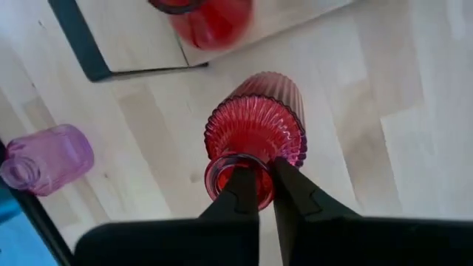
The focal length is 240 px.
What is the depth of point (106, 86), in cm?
28.9
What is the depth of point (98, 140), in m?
0.31
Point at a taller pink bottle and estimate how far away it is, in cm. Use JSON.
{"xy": [49, 155], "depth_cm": 25.6}
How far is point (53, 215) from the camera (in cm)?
35.3
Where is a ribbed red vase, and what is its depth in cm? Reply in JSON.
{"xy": [255, 132], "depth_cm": 12.0}
